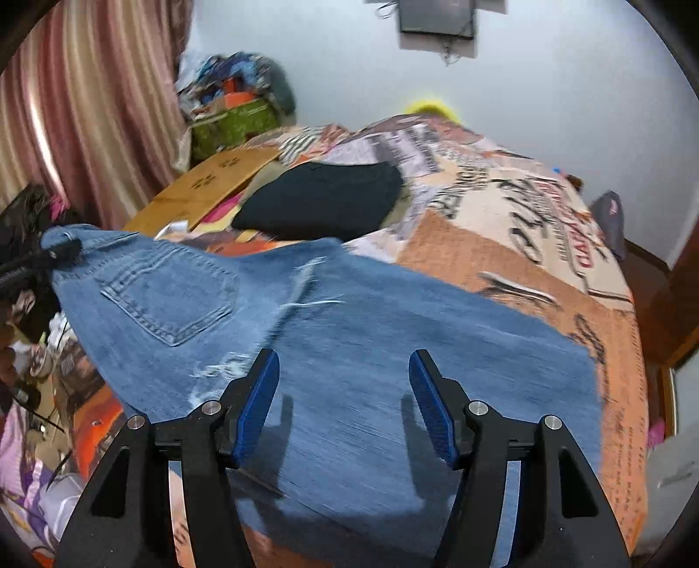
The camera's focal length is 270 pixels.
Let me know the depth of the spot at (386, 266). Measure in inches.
approximately 9.0 in
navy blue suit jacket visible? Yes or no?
no
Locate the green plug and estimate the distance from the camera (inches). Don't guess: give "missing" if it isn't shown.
missing
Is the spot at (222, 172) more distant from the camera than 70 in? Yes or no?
no
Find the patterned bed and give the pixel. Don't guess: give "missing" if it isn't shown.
(524, 236)
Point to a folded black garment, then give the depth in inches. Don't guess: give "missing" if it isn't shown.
(323, 201), 15.1 in
